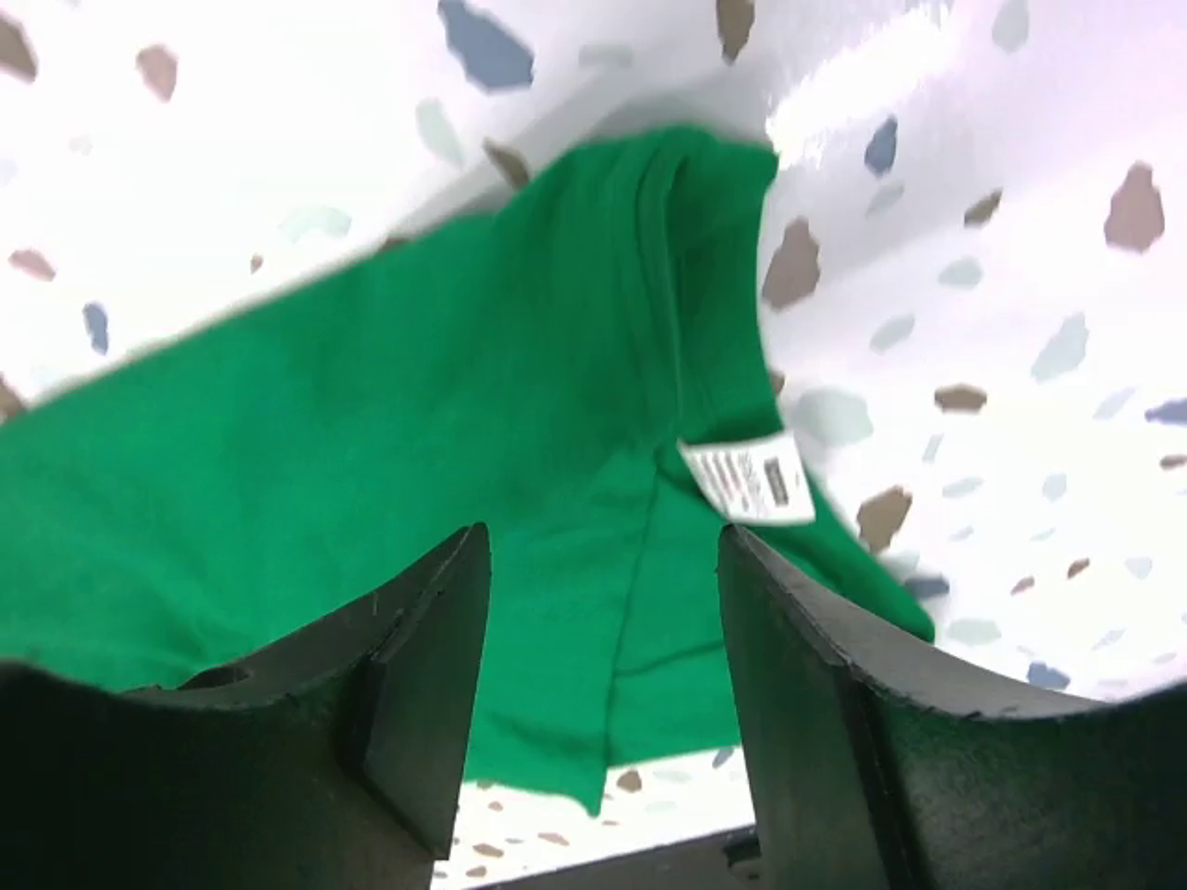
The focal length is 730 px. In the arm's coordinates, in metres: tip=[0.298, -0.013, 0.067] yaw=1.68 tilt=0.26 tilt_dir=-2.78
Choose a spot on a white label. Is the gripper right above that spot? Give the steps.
White label: at (748, 479)
Spot straight below the gripper: (616, 409)
Gap right in the image ≈ 0.037 m
Gap up in the image ≈ -0.023 m
Image right, in the arm's axes = (cos(yaw), sin(yaw)) = (cos(1.68), sin(1.68)) = (-0.109, 0.994)
Image up, in the arm's axes = (-sin(yaw), cos(yaw)) = (-0.994, -0.109)
Move = gap right × image right + gap up × image up = 0.037 × (-0.109, 0.994) + (-0.023) × (-0.994, -0.109) = (0.019, 0.039) m
Target = tip + move = (0.298, -0.013) + (0.019, 0.039) = (0.317, 0.026) m
Distance to move = √(0.019² + 0.039²) = 0.043 m
Lined up (within 0.02 m)? 0.043 ≥ 0.02, so no
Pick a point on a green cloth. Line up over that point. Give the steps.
Green cloth: at (371, 483)
Spot straight below the gripper: (616, 409)
Gap right in the image ≈ -0.073 m
Gap up in the image ≈ -0.030 m
Image right, in the arm's axes = (cos(yaw), sin(yaw)) = (cos(1.68), sin(1.68)) = (-0.109, 0.994)
Image up, in the arm's axes = (-sin(yaw), cos(yaw)) = (-0.994, -0.109)
Move = gap right × image right + gap up × image up = -0.073 × (-0.109, 0.994) + (-0.030) × (-0.994, -0.109) = (0.038, -0.069) m
Target = tip + move = (0.298, -0.013) + (0.038, -0.069) = (0.336, -0.082) m
Distance to move = √(0.038² + (-0.069)²) = 0.079 m
Already lined up (within 0.02 m)? 0.079 ≥ 0.02, so no
